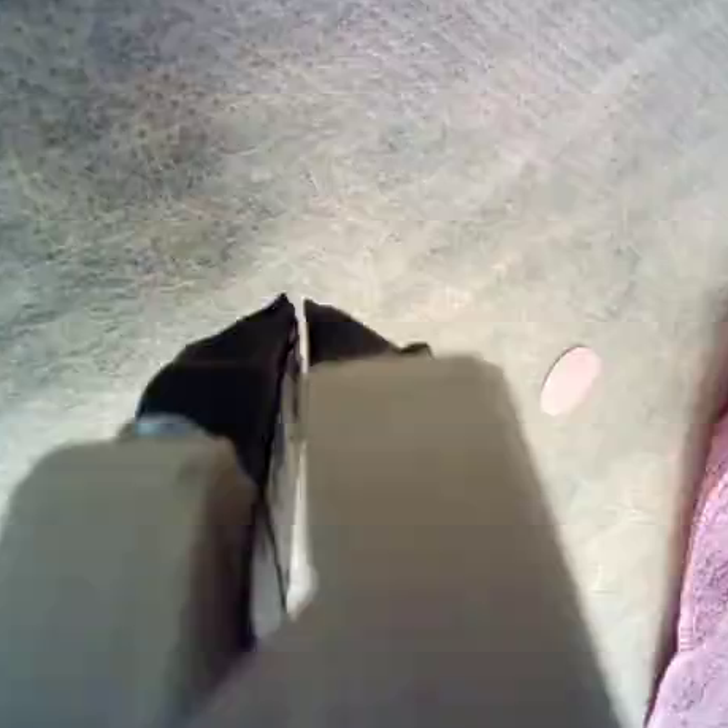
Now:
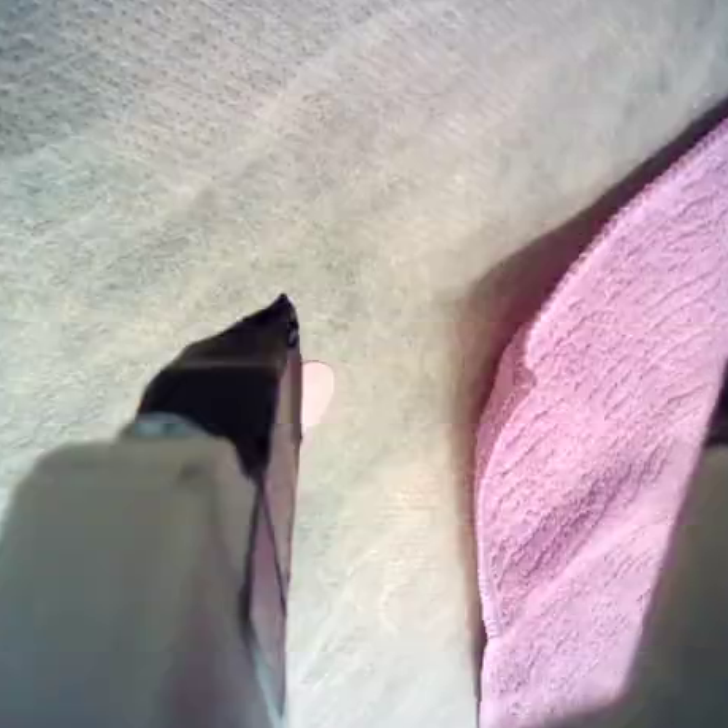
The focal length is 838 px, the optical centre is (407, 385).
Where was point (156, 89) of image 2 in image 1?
[513, 56]
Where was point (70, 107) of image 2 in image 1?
[440, 67]
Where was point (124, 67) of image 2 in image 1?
[492, 31]
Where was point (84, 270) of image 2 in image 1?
[416, 231]
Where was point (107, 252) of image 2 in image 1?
[438, 215]
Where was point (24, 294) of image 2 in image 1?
[364, 249]
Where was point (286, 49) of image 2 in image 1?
[629, 26]
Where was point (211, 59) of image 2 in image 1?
[564, 30]
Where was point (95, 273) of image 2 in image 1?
[425, 235]
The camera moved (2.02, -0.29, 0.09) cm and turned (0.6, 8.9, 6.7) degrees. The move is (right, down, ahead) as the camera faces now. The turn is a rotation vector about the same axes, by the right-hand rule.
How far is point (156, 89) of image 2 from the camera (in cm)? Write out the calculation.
Same point in image 1: (513, 56)
Lens distortion: small
Without the rotation = (513, 56) rotated by (-0.6, -8.9, -6.7) degrees = (344, 65)
Shift in x = 344 - 156 = 188 px
Pixels from centre = 344 - 407 = -63 px
Depth = (focal length * move right - pixels from centre * move ahead) / shift = (838 * 2.02 - (-63) * 0.09) / 188 = (1692.76 - (-5.67)) / 188 = 1698.43 / 188 = 9.0 cm
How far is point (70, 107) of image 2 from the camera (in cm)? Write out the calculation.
Same point in image 1: (440, 67)
Lens distortion: small
Without the rotation = (440, 67) rotated by (-0.6, -8.9, -6.7) degrees = (273, 80)
Shift in x = 273 - 70 = 203 px
Pixels from centre = 273 - 407 = -134 px
Depth = (focal length * move right - pixels from centre * move ahead) / shift = (838 * 2.02 - (-134) * 0.09) / 203 = (1692.76 - (-12.06)) / 203 = 1704.82 / 203 = 8.4 cm
